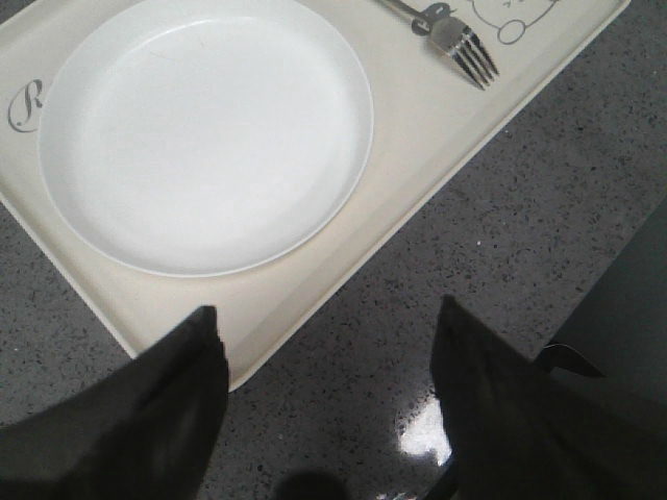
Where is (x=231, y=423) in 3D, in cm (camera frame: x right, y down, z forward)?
(-5.0, 9.5, 24.9)

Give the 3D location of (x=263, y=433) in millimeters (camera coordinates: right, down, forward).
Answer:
(-34, 100, 247)

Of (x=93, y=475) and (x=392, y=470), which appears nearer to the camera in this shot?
(x=93, y=475)

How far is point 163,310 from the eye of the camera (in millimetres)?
267

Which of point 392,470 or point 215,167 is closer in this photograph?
point 392,470

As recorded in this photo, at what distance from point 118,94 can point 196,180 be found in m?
0.078

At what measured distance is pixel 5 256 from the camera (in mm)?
280

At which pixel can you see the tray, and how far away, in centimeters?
(417,116), 30.5 centimeters

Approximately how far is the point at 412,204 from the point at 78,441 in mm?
234

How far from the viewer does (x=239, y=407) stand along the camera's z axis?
9.90 inches

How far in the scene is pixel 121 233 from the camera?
10.95 inches

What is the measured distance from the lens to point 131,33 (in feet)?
1.035

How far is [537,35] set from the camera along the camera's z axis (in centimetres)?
32.3

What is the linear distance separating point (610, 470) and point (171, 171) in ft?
0.888

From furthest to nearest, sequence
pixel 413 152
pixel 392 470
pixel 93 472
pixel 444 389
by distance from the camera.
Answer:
pixel 413 152 → pixel 392 470 → pixel 444 389 → pixel 93 472

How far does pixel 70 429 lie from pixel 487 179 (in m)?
0.261

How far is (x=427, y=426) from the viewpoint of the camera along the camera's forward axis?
0.247m

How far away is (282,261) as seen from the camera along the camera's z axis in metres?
0.275
